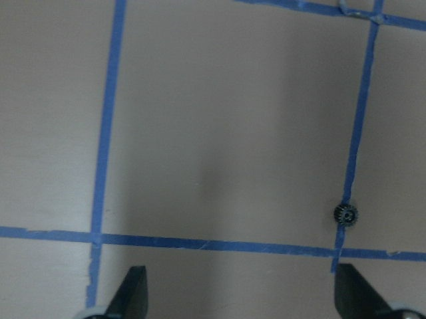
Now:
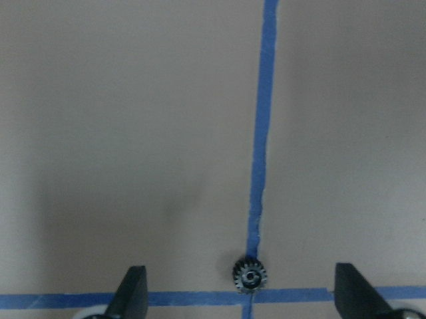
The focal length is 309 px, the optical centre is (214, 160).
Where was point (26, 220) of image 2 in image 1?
[164, 199]
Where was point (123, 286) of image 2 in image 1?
on the gripper
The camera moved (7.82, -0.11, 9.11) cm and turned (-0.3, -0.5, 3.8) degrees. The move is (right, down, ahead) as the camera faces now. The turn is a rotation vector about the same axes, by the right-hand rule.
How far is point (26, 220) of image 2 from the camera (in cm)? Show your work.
In image 1: (164, 199)
Lens distortion: small
Without the rotation = (164, 199) rotated by (0.3, 0.5, -3.8) degrees = (169, 200)
Disparity in x = 169 − 26 = 143 px
Pixels from centre = 169 − 214 = -45 px
Depth = (focal length × move right − pixels from centre × move ahead) / disparity = (309 × 7.82 − (-45) × 9.11) / 143 = (2416.38 − (-409.95)) / 143 = 2826.33 / 143 = 19.8 cm
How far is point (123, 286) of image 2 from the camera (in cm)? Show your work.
In image 1: it moves with the camera, so can't triangulate
Depth by eye ≈ 12.5 cm
